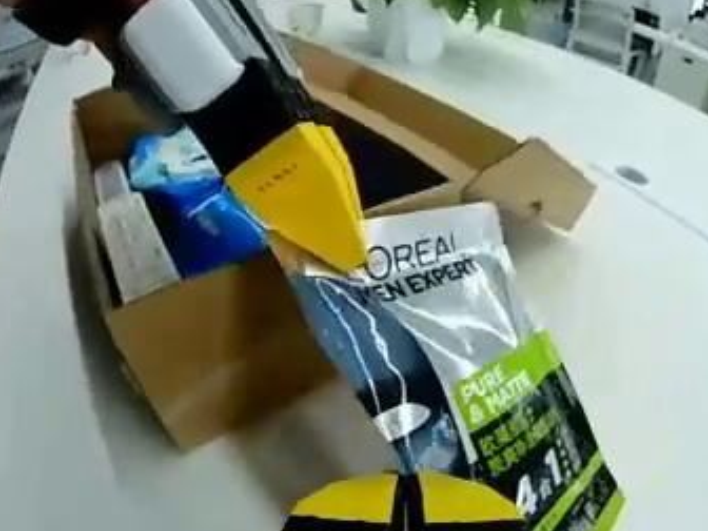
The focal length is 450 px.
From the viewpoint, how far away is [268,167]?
0.373 ft

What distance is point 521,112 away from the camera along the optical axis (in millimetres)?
534

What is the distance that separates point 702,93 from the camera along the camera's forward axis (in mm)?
2085

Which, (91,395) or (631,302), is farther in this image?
(631,302)

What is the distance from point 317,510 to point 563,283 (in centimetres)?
24.5

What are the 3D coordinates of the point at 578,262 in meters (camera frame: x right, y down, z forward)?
(0.161, -0.002, 0.293)

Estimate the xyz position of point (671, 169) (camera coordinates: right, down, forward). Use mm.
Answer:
(390, -120, 442)

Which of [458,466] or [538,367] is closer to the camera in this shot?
[458,466]

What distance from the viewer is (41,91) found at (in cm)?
64.6

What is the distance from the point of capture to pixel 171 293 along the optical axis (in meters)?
0.133

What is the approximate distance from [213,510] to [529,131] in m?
0.490

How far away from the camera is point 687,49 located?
2.039 m

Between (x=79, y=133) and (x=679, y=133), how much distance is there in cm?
79.5

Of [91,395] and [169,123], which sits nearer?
[169,123]

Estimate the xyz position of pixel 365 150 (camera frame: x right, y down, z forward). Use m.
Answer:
(0.006, -0.063, 0.241)

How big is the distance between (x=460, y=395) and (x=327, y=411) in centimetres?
8.7

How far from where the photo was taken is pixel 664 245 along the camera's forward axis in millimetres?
314

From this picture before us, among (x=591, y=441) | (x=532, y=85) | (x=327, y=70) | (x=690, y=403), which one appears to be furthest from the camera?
(x=532, y=85)

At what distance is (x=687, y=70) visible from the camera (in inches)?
82.71

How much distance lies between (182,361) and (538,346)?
132 millimetres

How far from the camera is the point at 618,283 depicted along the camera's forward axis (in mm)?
276

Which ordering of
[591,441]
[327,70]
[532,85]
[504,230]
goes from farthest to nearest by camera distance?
[532,85]
[327,70]
[504,230]
[591,441]

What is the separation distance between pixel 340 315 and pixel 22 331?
0.235m
